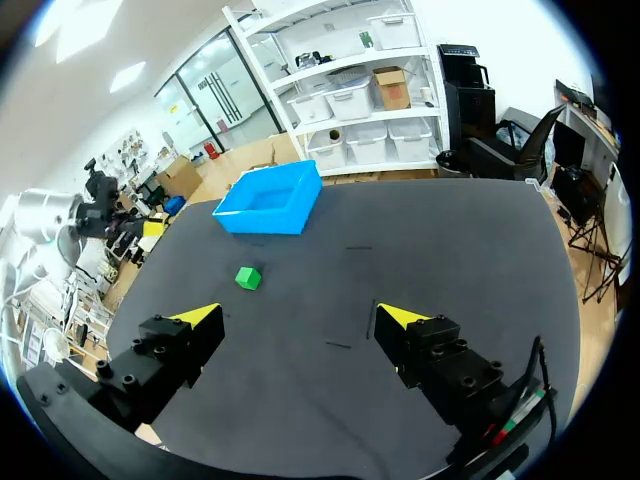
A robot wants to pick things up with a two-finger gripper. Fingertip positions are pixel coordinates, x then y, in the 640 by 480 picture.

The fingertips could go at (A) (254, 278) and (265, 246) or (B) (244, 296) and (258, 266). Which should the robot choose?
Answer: B

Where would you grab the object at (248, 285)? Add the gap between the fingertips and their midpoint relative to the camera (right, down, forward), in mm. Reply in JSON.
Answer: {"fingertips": [[247, 266], [257, 296]], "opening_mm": 80, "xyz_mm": [-102, 86, 373]}

